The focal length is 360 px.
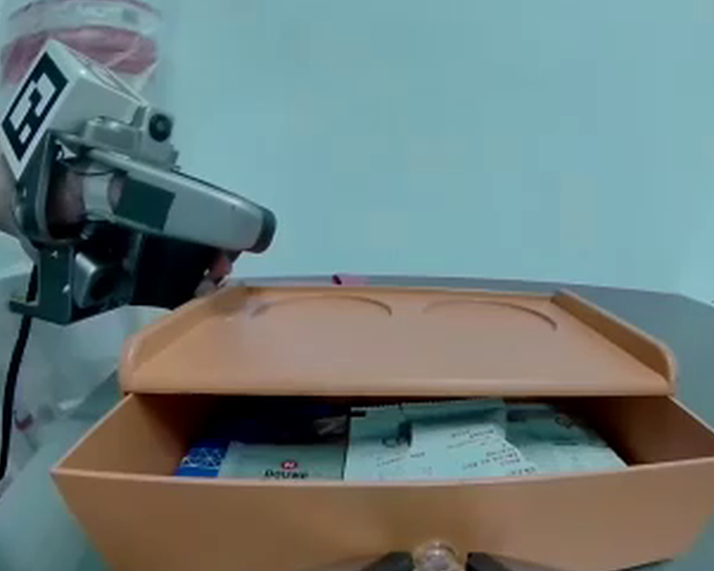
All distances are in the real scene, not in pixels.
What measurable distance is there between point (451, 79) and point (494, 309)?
2.028ft

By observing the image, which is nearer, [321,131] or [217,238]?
[217,238]

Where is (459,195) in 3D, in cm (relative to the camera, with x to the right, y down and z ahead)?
(19.5, -18.5, 71.2)

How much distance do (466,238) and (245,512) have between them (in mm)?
703

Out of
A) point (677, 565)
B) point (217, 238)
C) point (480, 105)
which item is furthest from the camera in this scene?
point (480, 105)

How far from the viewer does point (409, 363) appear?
13.7 cm

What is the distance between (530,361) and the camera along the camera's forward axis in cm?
13.4

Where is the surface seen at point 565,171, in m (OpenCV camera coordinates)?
(0.430, -0.269, 0.706)

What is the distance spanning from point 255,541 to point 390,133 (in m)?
0.693

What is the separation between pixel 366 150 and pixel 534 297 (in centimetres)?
52.7

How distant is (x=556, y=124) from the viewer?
0.683m

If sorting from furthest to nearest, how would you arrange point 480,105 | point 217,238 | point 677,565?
point 480,105 → point 217,238 → point 677,565

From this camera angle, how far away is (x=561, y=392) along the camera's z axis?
117 millimetres

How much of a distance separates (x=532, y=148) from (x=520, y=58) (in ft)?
0.607

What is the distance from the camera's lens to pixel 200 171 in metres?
0.684

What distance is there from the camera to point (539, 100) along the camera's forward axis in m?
0.671

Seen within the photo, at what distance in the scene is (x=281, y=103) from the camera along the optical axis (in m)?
0.663

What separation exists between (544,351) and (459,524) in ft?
0.282

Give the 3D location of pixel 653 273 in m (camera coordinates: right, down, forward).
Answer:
(0.766, -0.077, 0.764)

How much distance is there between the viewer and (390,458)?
126 mm

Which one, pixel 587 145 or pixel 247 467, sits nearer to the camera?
pixel 247 467

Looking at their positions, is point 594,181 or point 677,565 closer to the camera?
point 677,565

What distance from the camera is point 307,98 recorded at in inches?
26.08
